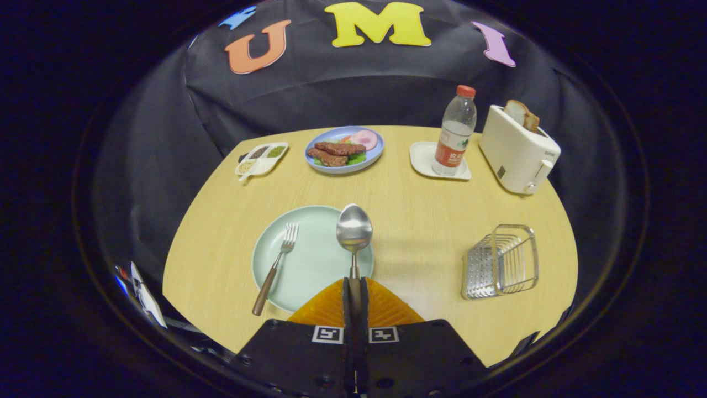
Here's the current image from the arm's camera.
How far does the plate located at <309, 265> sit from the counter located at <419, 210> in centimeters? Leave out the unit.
22.6

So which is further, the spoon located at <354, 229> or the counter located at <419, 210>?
counter

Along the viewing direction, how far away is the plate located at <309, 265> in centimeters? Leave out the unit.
26.9

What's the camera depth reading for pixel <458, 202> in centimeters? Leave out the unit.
32.2

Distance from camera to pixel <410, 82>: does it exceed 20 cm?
yes

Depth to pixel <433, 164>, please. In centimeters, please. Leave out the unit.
37.7

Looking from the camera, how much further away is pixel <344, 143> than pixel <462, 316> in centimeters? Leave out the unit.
26.5

